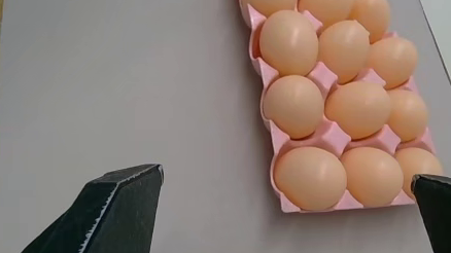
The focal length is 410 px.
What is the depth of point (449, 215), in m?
0.086
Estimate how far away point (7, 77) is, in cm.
22.8
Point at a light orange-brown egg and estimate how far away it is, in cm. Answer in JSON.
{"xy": [288, 36], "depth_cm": 26.0}
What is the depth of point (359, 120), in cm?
26.7
